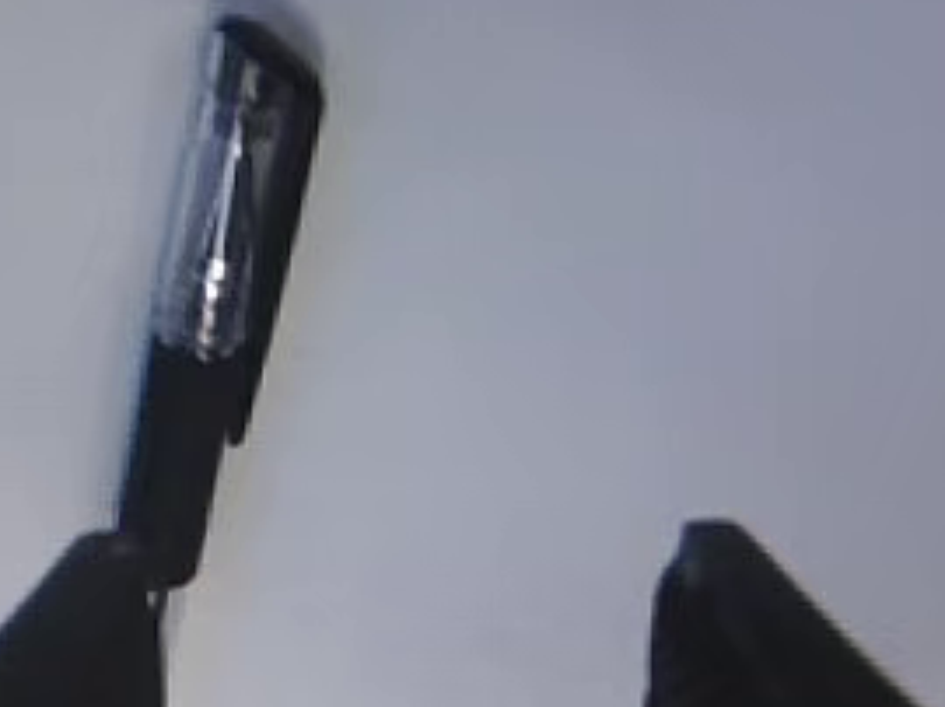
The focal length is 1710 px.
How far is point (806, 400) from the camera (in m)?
0.209
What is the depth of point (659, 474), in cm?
21.0
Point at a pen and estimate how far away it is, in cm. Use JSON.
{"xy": [246, 159], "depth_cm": 18.3}
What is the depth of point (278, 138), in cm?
18.2
